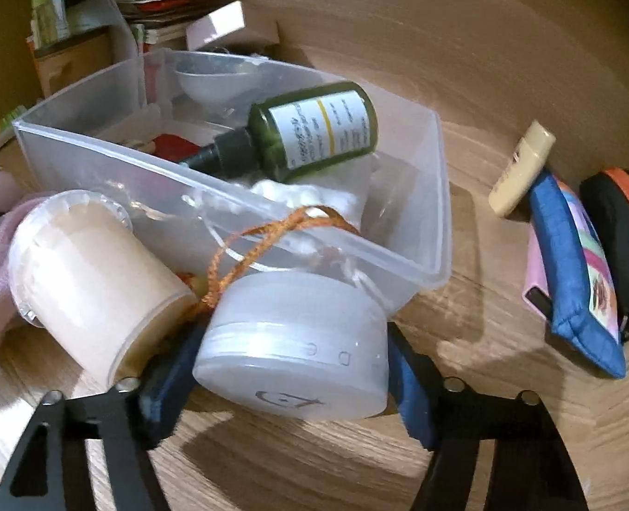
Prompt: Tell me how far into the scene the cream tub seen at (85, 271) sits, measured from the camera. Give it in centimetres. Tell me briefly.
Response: 7 cm.

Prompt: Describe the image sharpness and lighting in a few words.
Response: Slightly soft, with warm, uneven light.

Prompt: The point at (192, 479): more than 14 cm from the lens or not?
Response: No

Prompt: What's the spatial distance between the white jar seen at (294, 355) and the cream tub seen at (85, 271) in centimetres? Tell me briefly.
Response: Estimated: 7 cm.

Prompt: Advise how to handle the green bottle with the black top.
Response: Grip it gently around its body rather than by the black top, and lift it clear of the bin's sides.

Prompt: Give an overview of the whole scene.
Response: A clear plastic bin holding a green bottle and other small items sits on a wood-grain surface, with pale round containers in front of it. A small cream-coloured bottle and some fabric pouches lie to the right, and more clutter is at the back left. Black and blue gripper fingers reach in from the bottom.

